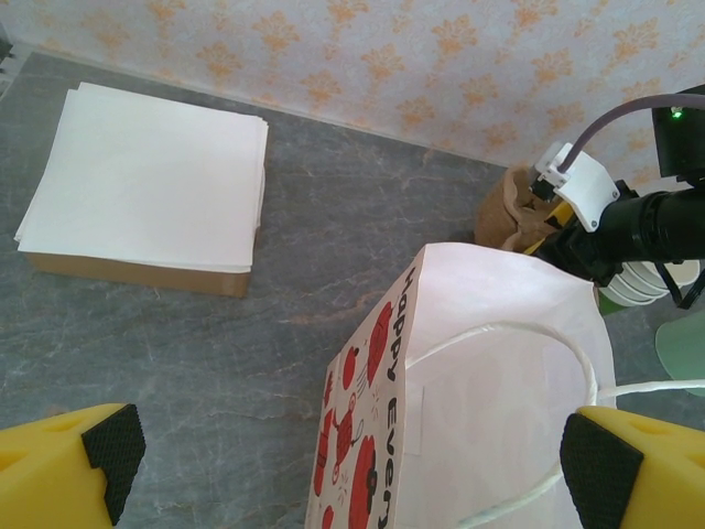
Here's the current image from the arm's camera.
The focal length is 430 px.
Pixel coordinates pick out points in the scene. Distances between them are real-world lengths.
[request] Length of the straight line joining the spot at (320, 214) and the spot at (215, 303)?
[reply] I'd say 17.5 cm.
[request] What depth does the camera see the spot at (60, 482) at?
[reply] About 6.9 cm from the camera.
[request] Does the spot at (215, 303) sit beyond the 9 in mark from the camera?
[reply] yes
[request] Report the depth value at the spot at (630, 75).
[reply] 57.7 cm.
